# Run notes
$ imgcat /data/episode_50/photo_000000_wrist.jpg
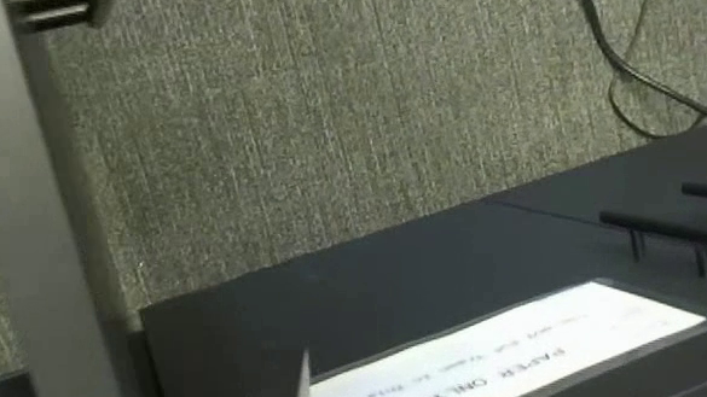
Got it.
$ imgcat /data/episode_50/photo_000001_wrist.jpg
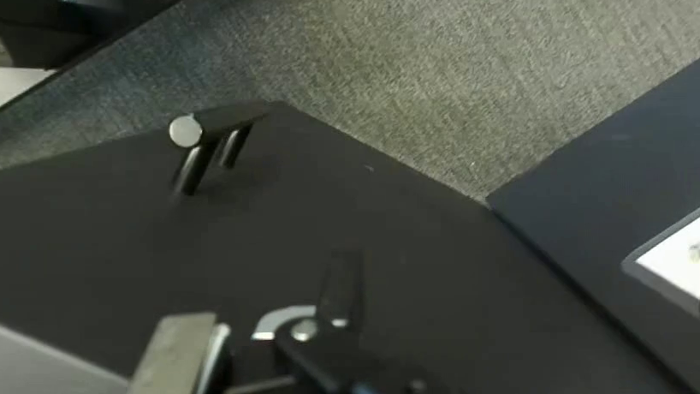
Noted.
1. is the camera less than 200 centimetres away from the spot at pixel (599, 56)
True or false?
True
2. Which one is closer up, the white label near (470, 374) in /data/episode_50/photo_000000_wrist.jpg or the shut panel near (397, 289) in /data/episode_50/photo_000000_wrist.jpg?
The white label
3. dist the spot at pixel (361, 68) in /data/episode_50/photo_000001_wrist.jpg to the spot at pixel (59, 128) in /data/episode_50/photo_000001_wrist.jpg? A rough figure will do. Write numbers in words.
Forty-five centimetres
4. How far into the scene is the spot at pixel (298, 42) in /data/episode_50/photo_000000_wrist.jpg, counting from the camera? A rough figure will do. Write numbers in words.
One hundred eleven centimetres
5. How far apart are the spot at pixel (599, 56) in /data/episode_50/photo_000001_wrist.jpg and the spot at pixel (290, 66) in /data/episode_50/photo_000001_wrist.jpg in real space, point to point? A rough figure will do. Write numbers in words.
Forty-eight centimetres
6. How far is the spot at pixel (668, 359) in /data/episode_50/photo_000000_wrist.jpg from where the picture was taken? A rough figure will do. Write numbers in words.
Forty-eight centimetres
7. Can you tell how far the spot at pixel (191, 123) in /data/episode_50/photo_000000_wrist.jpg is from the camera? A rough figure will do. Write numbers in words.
One hundred seven centimetres
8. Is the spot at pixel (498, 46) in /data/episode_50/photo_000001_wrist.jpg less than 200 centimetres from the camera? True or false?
True
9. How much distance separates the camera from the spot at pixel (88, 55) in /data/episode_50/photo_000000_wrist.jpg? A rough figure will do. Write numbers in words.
One hundred three centimetres
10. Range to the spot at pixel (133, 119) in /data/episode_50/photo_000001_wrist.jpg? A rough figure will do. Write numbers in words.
Ninety-eight centimetres
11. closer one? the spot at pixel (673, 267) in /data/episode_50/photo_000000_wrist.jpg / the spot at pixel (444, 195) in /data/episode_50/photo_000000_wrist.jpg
The spot at pixel (673, 267) in /data/episode_50/photo_000000_wrist.jpg
